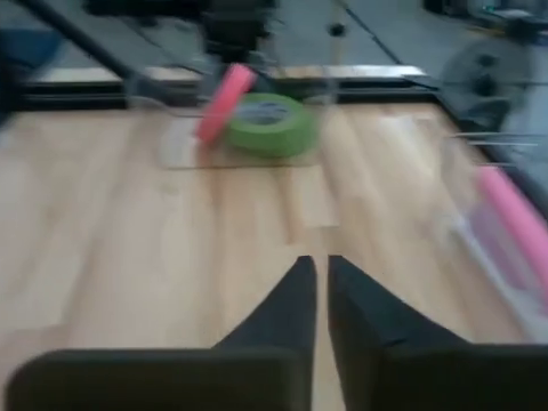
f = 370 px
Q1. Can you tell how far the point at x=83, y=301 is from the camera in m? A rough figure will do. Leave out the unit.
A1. 0.35

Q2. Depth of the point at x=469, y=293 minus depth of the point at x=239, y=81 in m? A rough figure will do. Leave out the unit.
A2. -0.14

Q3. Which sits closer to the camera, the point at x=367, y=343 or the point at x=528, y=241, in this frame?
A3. point at x=367, y=343

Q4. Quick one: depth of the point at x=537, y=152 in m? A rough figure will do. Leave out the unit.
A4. 0.40

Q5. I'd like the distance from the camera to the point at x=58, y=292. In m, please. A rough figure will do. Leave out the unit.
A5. 0.35

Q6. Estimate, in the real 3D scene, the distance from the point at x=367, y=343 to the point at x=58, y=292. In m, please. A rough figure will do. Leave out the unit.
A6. 0.36

